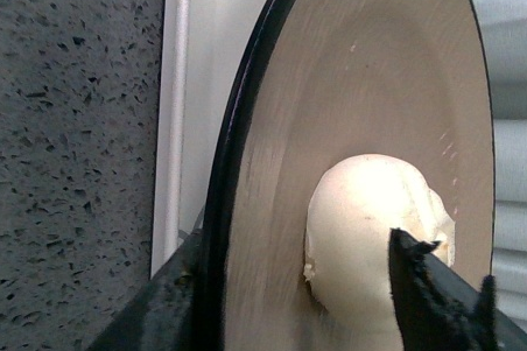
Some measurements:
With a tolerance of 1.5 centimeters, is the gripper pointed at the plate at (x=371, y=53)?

no

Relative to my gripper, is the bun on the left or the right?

right

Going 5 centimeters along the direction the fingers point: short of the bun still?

no

